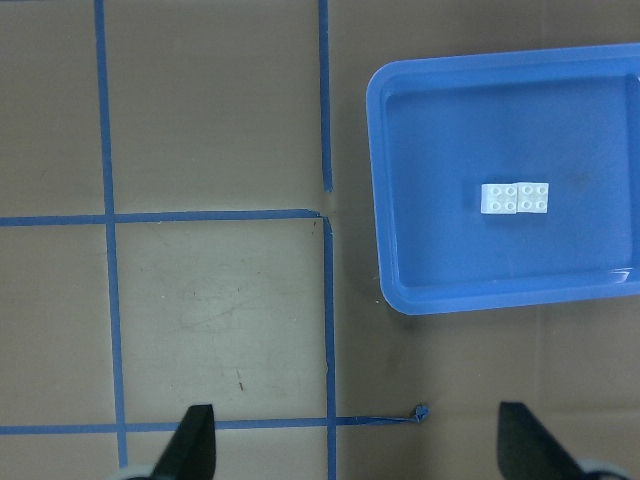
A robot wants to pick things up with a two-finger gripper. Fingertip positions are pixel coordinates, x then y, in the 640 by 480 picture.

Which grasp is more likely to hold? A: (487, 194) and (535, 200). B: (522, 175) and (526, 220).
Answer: B

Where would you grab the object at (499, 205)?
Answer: [[510, 221], [511, 174]]

